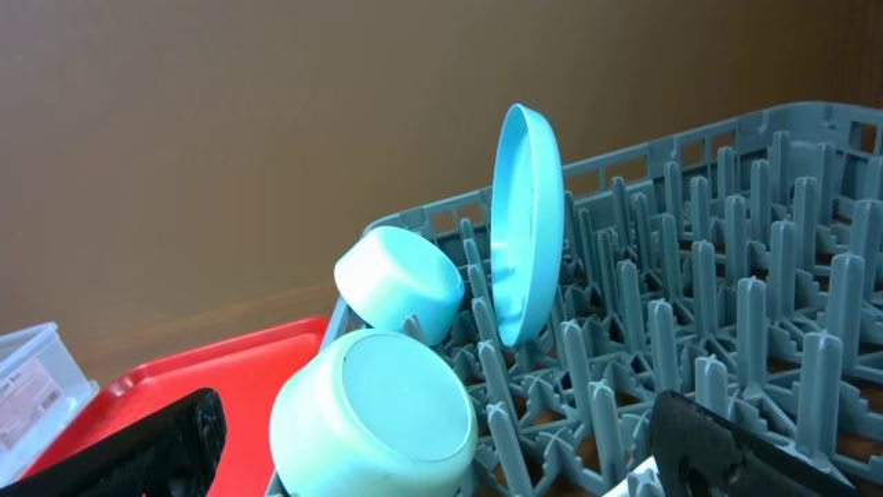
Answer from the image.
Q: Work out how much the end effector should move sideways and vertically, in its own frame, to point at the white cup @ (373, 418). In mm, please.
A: left 32 mm, down 97 mm
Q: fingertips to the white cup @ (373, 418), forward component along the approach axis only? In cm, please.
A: roughly 9.3 cm
